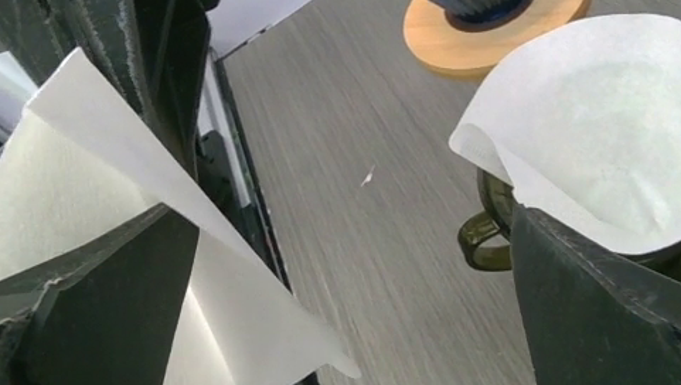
| depth reading for pixel [31, 31] | 150 mm |
| pixel [550, 193] camera range | 240 mm |
| camera-to-pixel [112, 48] distance | 152 mm |
| pixel [189, 191] camera range | 139 mm |
